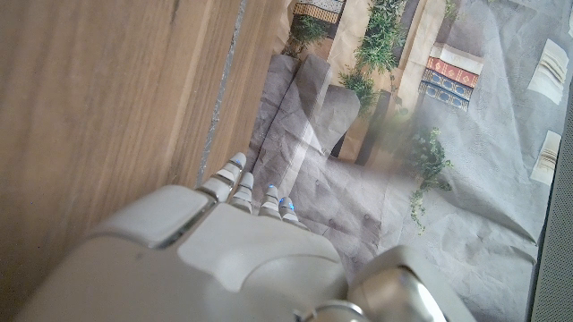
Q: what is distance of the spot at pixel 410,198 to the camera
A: ~55.5 cm
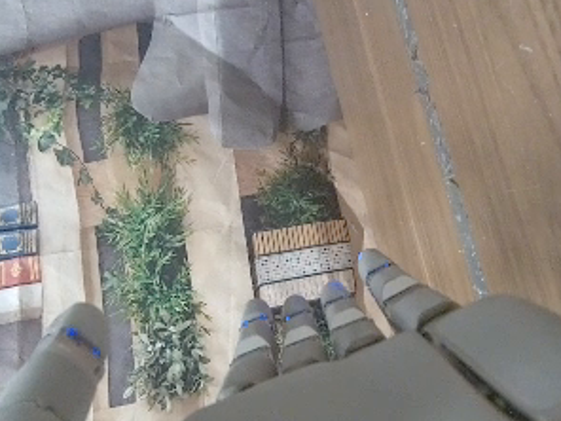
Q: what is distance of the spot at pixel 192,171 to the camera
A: ~52.8 cm
